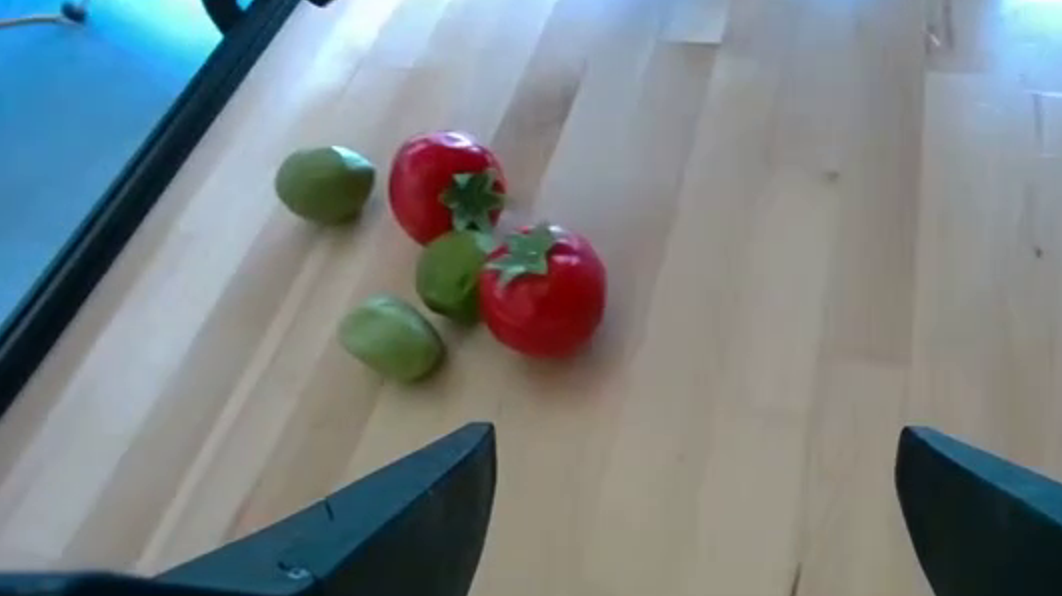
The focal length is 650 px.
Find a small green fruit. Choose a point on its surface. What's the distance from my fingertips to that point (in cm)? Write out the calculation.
Where the fingertips would meet: at (689, 466), depth ≈ 11.0 cm
Small green fruit: at (451, 273), depth ≈ 35.2 cm
Forward = object depth - fingertip depth = 35.2 - 11.0 = 24.2 cm
Right of the fingertips ≈ -10.7 cm
Down from the fingertips ≈ -6.3 cm
Total distance = √(forward² + right² + down²) = √(24.2² + (-10.7)² + (-6.3)²) = 27.2 cm
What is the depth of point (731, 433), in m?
0.33
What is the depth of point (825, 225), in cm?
38.1
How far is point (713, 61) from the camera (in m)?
0.46
